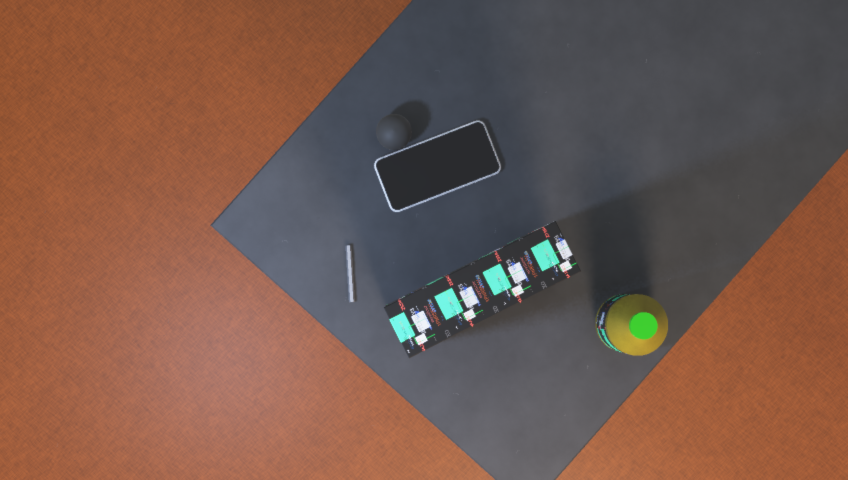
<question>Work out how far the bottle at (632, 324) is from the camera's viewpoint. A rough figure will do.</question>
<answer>Around 184 cm.</answer>
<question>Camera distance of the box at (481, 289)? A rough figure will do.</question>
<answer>Around 172 cm.</answer>
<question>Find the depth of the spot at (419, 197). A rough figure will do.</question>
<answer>Around 199 cm.</answer>
